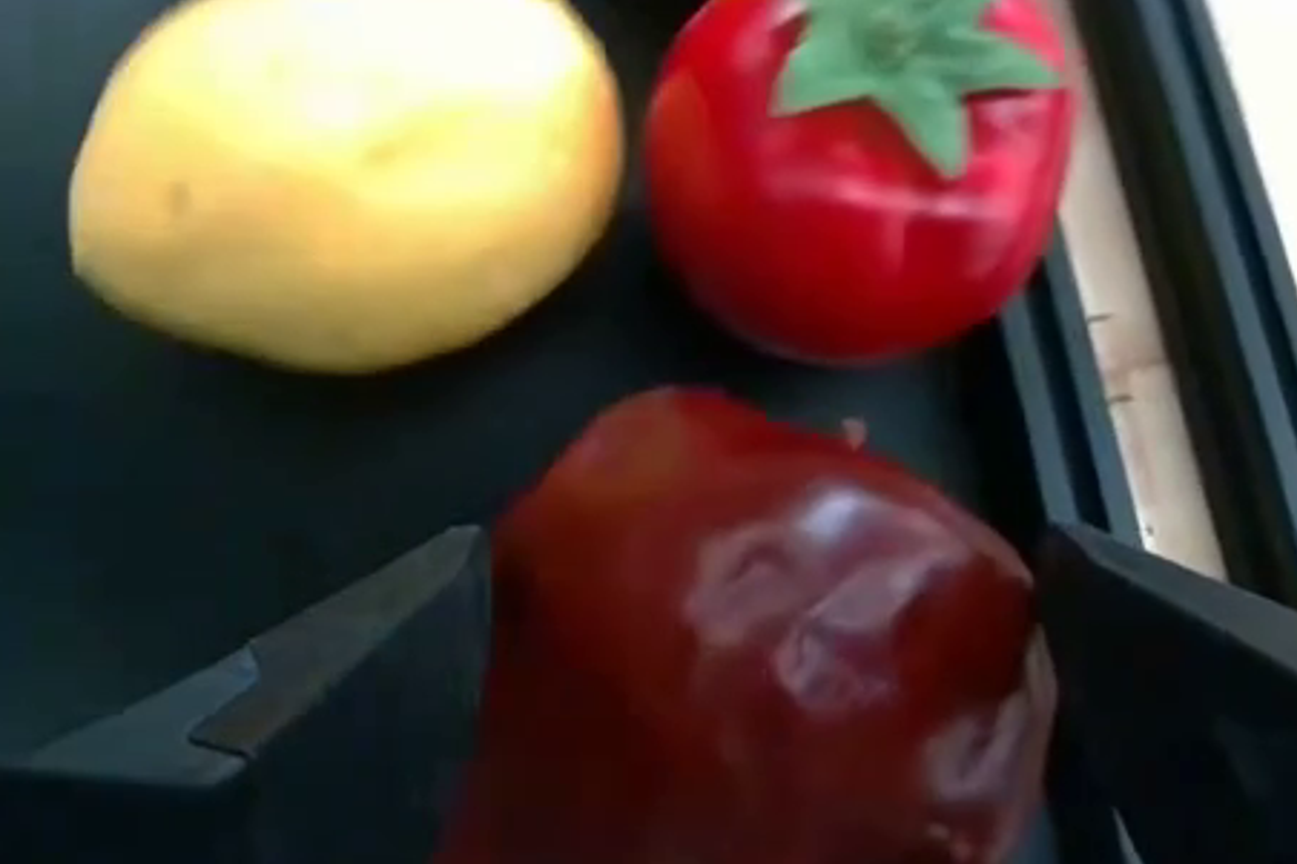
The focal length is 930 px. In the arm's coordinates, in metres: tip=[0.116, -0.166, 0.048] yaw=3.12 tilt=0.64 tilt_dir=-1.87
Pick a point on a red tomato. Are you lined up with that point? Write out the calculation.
Red tomato: pixel (862, 133)
Where the gripper would land if lowered straight down: (780, 564)
Error right in the image ≈ 0.017 m
Error up in the image ≈ 0.062 m
Image right, in the arm's axes = (cos(yaw), sin(yaw)) = (cos(3.12), sin(3.12)) = (-1.000, 0.022)
Image up, in the arm's axes = (-sin(yaw), cos(yaw)) = (-0.022, -1.000)
Move = error right × image right + error up × image up = 0.017 × (-1.000, 0.022) + 0.062 × (-0.022, -1.000) = (-0.018, -0.062) m
Goal = tip + move = (0.116, -0.166) + (-0.018, -0.062) = (0.098, -0.228) m
Distance to move = √((-0.018)² + (-0.062)²) = 0.065 m
Lined up (within 0.02 m)? 0.065 ≥ 0.02, so no
